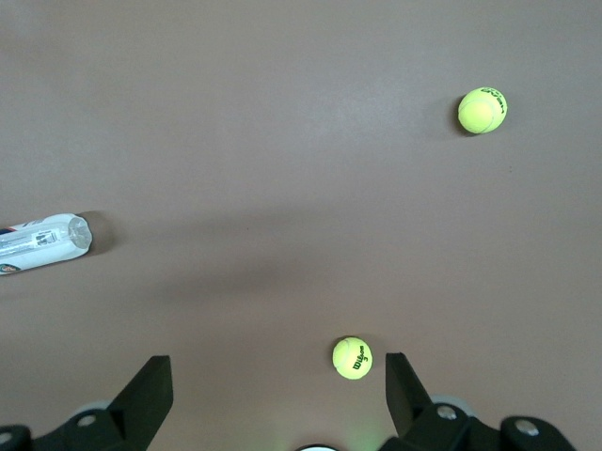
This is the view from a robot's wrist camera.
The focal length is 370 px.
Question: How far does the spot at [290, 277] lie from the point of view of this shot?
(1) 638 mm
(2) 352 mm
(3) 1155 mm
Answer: 1

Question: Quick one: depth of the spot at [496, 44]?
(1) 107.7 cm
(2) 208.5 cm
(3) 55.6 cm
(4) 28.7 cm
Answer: 3

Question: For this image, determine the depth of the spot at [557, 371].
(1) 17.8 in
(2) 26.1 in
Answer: 2

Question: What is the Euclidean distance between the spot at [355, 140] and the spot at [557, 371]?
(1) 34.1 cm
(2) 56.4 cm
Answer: 2

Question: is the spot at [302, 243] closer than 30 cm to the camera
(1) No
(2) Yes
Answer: 1

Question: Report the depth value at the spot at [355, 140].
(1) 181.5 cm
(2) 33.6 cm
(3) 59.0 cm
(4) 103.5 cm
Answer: 3

